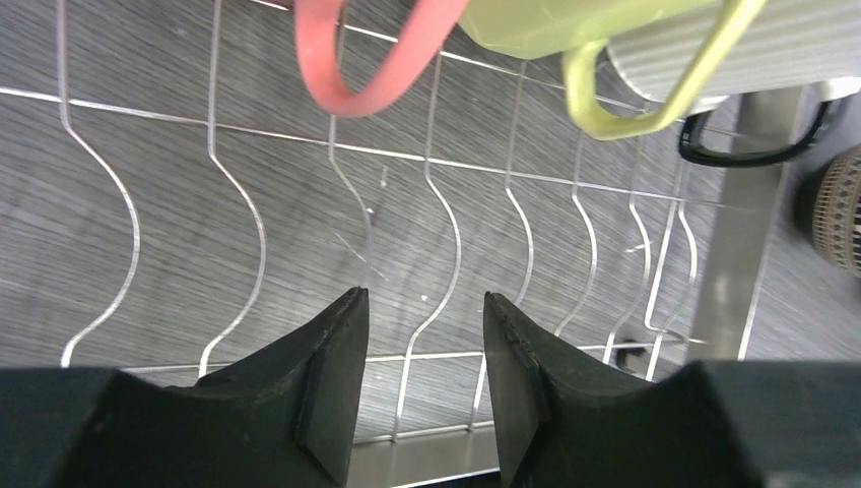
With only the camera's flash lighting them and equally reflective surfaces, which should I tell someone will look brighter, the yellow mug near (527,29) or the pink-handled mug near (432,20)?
The pink-handled mug

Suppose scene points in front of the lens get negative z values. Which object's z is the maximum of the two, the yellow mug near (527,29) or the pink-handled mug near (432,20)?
The pink-handled mug

